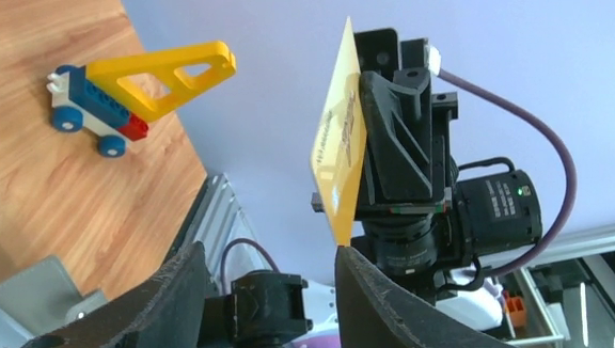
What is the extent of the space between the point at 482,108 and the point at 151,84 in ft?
1.60

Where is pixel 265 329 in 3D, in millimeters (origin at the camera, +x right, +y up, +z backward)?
(-44, -161, -467)

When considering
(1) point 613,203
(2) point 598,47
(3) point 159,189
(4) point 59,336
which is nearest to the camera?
(4) point 59,336

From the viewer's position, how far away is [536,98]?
706 mm

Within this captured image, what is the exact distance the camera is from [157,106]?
1.560 feet

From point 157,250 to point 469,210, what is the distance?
35.9cm

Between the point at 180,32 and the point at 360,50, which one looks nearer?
the point at 360,50

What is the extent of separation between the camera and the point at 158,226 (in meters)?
0.55

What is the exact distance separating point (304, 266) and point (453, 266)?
1.783 ft

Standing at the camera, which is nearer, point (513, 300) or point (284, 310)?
point (284, 310)

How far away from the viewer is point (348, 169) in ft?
0.59

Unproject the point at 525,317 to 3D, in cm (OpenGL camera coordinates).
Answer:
(202.0, -134.0, -434.9)

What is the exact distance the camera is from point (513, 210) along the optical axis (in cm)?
32.5

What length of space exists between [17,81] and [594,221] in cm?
86.0

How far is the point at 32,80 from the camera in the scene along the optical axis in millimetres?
409

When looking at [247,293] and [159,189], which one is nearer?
[247,293]

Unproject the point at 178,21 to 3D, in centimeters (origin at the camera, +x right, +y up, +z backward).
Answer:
(-18.7, 21.9, -66.6)

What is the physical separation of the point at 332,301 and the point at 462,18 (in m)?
0.42

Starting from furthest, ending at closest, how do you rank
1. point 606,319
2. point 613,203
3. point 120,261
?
point 606,319 → point 613,203 → point 120,261

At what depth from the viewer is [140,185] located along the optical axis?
53.5 centimetres

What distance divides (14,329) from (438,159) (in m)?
0.28

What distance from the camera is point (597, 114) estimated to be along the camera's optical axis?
713 mm

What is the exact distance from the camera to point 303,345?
2.896ft
